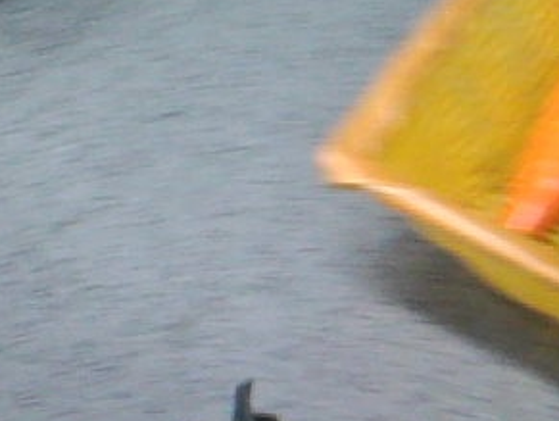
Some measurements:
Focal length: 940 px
The z-distance from the camera to the surface at (118, 141) is 38.0 cm.
Of the surface at (315, 74) and the surface at (98, 245), the camera is farther from the surface at (315, 74).
The range from the camera to the surface at (269, 318) is 32.9 cm.
In this image, the depth of the surface at (0, 362) is roughly 31.7 cm.
The image puts the surface at (371, 52) at a depth of 41.2 cm.
